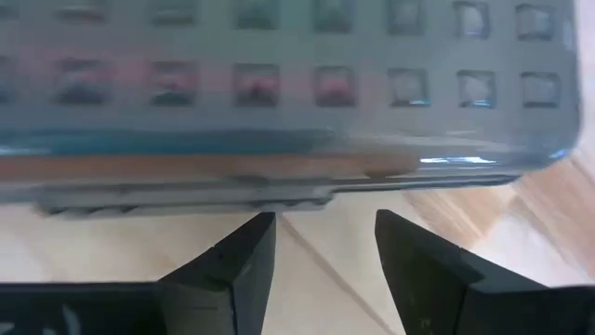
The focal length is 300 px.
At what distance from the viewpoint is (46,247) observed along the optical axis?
113mm

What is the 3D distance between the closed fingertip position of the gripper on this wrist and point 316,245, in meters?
0.024

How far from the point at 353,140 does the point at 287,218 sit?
0.235 feet

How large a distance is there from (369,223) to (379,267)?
0.020 meters

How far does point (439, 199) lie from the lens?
0.452 feet

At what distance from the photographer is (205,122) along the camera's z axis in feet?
0.193

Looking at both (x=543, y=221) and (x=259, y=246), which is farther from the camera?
(x=543, y=221)

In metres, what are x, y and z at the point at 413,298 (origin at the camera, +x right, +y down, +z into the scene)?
(0.031, 0.034, 0.079)

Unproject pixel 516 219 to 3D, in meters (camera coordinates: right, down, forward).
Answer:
(0.105, 0.024, 0.143)

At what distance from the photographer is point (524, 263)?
0.466 feet

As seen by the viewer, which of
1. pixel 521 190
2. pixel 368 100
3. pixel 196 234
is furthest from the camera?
pixel 521 190

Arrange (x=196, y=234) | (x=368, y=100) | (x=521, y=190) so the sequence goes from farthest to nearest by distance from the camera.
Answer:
(x=521, y=190)
(x=196, y=234)
(x=368, y=100)

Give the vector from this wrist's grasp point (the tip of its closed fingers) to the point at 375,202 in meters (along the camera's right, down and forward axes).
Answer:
(0.024, -0.004, 0.024)

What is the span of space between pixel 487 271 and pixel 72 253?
0.450 feet

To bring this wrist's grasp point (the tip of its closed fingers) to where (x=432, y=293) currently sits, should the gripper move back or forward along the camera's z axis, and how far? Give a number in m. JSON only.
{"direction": "back", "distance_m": 0.039}

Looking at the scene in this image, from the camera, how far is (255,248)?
0.074m

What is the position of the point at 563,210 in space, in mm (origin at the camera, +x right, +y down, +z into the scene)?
(131, 20, 147)

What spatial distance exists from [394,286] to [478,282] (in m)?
0.035

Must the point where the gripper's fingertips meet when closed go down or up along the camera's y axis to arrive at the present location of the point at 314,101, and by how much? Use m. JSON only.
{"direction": "up", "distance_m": 0.032}

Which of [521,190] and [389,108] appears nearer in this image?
[389,108]

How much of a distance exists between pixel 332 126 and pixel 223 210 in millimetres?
77

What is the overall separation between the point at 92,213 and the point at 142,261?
27mm

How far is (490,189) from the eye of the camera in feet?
0.465

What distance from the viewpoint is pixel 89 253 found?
0.378 feet

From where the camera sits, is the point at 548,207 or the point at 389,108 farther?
the point at 548,207

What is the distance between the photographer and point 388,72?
6.3 cm

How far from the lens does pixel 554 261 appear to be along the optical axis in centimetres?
14.5
